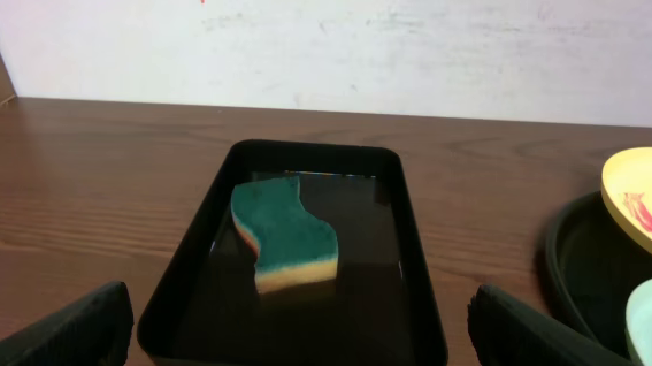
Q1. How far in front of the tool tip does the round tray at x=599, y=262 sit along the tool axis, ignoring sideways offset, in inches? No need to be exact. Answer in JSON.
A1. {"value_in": 8}

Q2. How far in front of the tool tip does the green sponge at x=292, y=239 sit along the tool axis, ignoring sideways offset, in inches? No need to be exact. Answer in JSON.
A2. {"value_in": 7}

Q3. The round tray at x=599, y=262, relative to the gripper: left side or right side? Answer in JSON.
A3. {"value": "right"}

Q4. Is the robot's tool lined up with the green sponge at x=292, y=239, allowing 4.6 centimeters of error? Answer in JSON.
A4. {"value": false}

